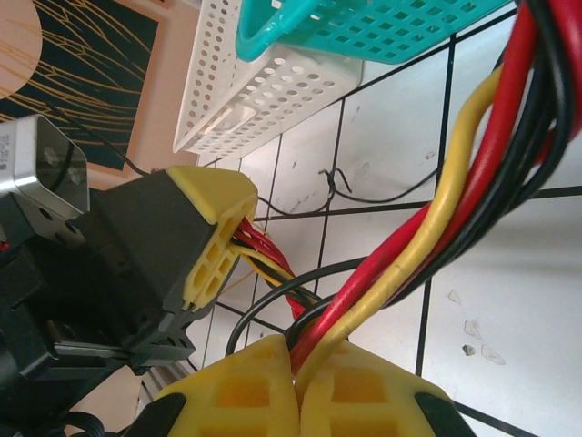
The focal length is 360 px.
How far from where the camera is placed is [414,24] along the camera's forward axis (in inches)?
7.77

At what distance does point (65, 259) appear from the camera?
13.5cm

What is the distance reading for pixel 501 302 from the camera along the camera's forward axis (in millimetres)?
160

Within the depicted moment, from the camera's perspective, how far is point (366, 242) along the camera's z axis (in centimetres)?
24.0

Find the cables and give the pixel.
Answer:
(400, 264)

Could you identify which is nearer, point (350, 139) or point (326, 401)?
point (326, 401)

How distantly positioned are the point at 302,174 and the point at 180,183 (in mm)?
189

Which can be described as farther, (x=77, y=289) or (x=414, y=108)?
(x=414, y=108)

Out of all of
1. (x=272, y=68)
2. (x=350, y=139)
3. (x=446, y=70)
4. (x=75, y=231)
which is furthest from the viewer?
(x=350, y=139)

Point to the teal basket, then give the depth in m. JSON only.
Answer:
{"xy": [364, 27], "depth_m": 0.196}

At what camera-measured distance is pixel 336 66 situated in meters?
0.265

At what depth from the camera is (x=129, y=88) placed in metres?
0.668

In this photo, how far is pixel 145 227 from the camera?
0.145 metres

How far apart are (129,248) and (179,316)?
3.4cm

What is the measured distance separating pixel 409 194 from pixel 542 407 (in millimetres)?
122

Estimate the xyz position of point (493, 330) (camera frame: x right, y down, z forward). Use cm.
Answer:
(9.1, 4.9, 16.1)

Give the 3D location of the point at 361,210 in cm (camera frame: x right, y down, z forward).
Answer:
(4.9, -0.8, 25.2)

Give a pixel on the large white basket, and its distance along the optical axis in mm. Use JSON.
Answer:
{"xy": [264, 91], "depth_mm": 286}

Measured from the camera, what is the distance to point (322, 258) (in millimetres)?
277

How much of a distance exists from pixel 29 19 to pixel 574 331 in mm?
802
